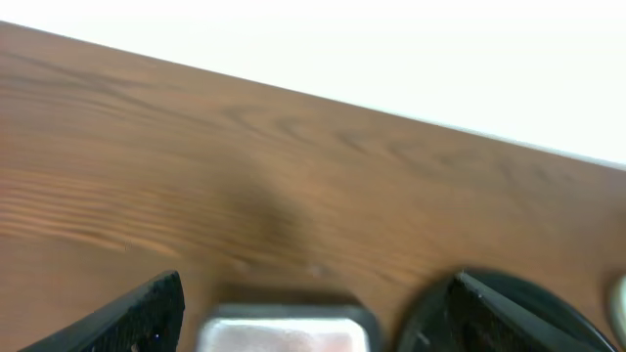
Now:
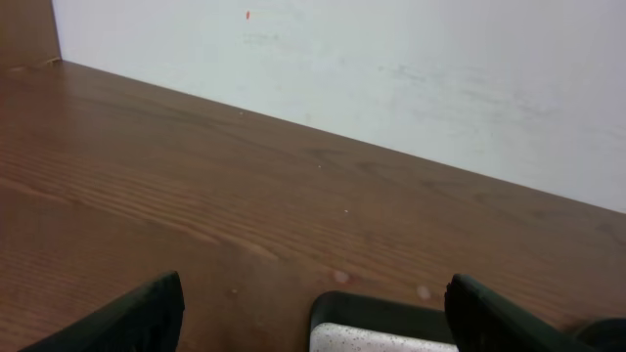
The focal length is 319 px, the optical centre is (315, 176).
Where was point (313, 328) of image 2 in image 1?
[203, 324]
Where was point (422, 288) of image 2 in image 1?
[313, 264]
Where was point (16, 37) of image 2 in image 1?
out of view
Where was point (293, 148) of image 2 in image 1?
[207, 110]
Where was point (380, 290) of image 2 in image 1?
[274, 273]
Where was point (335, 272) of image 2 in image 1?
[236, 262]
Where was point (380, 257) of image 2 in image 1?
[280, 238]
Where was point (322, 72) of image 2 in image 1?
[231, 17]
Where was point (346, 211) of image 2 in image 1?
[255, 189]
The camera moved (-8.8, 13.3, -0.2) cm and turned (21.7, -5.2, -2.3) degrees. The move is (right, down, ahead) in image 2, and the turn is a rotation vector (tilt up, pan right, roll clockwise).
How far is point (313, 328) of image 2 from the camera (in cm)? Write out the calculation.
Match in image 1: (203, 324)
Lens distortion: small
Without the rotation = (203, 324) rotated by (-21.7, 5.2, 2.3) degrees = (196, 497)
Disparity in y = 497 - 328 = 169 px
Pixels from centre = 497 - 176 = 321 px
Depth = (focal length * move down - pixels from centre * move ahead) / disparity = (319 * 13.3 - 321 * (-0.2)) / 169 = (4242.7 - (-64.2)) / 169 = 4306.9 / 169 = 25.5 cm
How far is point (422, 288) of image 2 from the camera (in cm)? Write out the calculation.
Match in image 1: (313, 264)
Lens distortion: small
Without the rotation = (313, 264) rotated by (-21.7, 5.2, 2.3) degrees = (338, 419)
Disparity in y = 419 - 288 = 131 px
Pixels from centre = 419 - 176 = 243 px
Depth = (focal length * move down - pixels from centre * move ahead) / disparity = (319 * 13.3 - 243 * (-0.2)) / 131 = (4242.7 - (-48.6)) / 131 = 4291.3 / 131 = 32.8 cm
